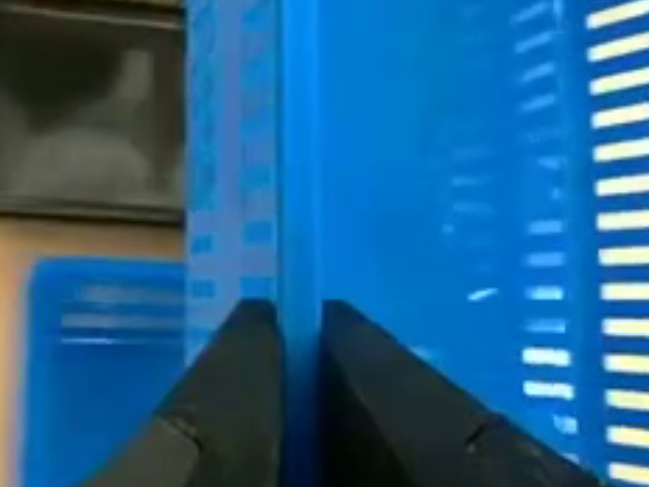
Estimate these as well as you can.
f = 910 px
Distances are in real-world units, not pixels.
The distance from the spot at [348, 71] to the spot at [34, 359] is 12.6 centimetres.
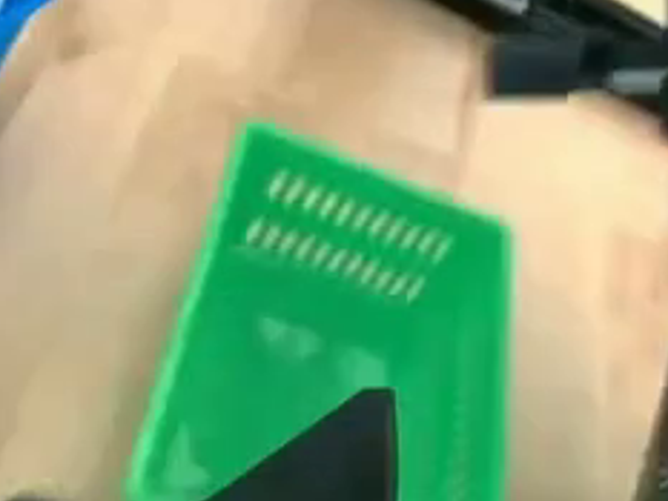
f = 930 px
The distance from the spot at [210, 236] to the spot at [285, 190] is 5.4 centimetres.
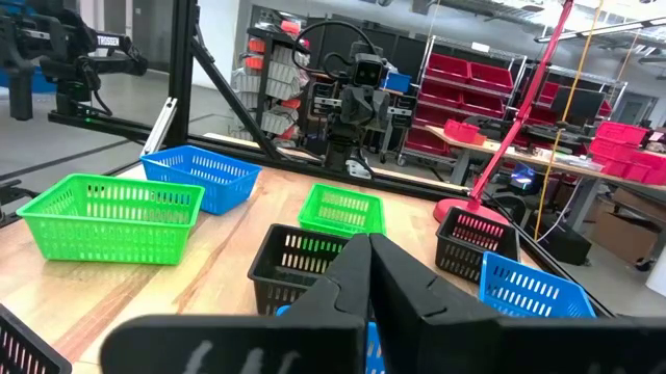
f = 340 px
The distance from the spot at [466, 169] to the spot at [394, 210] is 226.3 centimetres.
